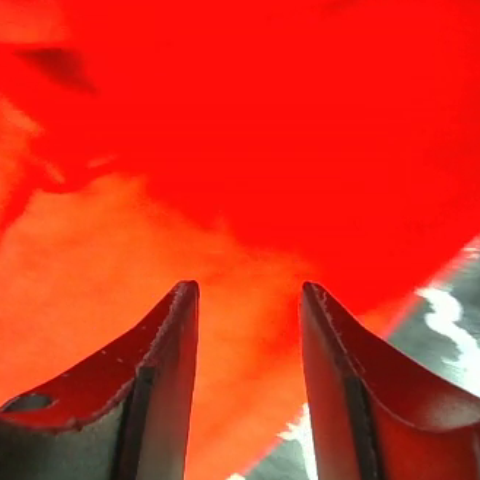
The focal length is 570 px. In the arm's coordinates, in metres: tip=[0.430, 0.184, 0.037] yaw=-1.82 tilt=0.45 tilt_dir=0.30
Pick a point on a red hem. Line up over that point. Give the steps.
Red hem: at (292, 41)
Spot straight below the gripper: (267, 250)
Error right in the image ≈ 0.006 m
Error up in the image ≈ 0.060 m
Image right, in the arm's axes = (cos(yaw), sin(yaw)) = (cos(-1.82), sin(-1.82)) = (-0.247, -0.969)
Image up, in the arm's axes = (-sin(yaw), cos(yaw)) = (0.969, -0.247)
Move = error right * image right + error up * image up = 0.006 * (-0.247, -0.969) + 0.060 * (0.969, -0.247) = (0.057, -0.021) m
Target = tip + move = (0.430, 0.184) + (0.057, -0.021) = (0.487, 0.163) m
Length of the move = sqrt(0.057^2 + (-0.021)^2) = 0.061 m
Lined up to begin with (within 0.02 m)? 0.061 >= 0.02, so no
